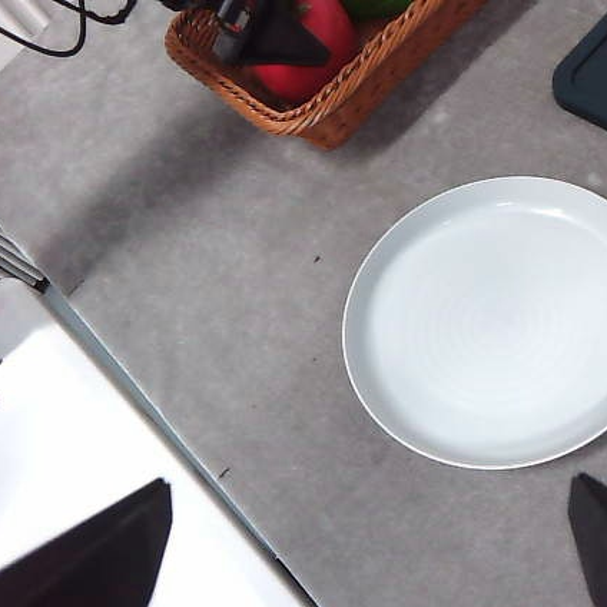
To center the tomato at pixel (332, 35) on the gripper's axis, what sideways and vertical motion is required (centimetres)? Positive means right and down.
-2.8, -11.0

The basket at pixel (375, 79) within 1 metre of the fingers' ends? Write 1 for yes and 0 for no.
1

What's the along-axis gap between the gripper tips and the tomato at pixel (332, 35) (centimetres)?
41.7

